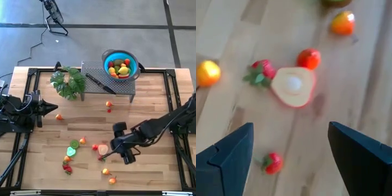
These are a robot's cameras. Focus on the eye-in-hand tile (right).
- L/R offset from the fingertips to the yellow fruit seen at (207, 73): left: 10.0cm
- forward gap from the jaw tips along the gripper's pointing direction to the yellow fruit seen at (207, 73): 12.5cm
